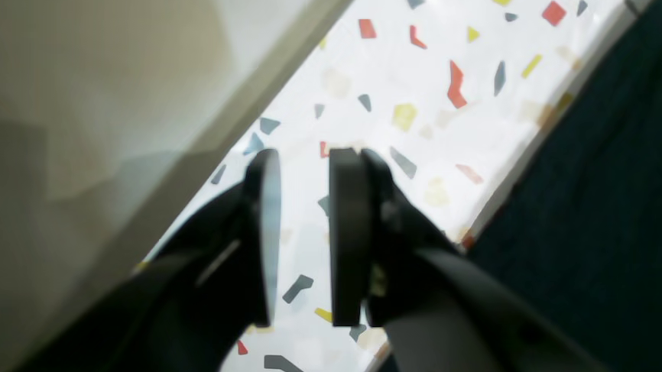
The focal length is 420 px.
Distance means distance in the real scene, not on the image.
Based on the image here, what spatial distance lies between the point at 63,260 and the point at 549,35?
0.767ft

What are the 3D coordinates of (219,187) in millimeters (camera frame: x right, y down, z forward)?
(-44, 1, 163)

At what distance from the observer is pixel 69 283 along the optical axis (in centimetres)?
16.5

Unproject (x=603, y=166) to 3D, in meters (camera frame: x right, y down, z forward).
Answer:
(0.127, -0.009, 0.199)

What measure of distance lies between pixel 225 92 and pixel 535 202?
14.7 centimetres

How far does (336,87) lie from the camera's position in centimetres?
17.4

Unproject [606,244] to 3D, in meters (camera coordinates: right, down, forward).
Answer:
(0.130, 0.028, 0.201)

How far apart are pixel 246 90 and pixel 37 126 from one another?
85 millimetres

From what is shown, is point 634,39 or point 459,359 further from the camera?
point 634,39

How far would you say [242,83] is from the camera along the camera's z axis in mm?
175

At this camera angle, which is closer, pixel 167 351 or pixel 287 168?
pixel 167 351

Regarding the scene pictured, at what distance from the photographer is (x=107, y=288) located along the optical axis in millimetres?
167

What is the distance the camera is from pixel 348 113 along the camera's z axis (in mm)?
178

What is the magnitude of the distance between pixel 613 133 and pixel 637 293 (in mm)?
78

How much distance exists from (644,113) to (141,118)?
22.7 centimetres

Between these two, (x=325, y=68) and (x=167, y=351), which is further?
(x=325, y=68)

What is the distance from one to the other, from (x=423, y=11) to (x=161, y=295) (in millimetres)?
163

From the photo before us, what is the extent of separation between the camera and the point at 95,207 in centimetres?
16.7

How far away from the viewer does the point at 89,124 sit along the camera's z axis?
0.166 meters

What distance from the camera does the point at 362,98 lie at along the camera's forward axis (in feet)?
0.586

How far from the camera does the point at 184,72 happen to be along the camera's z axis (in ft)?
0.565
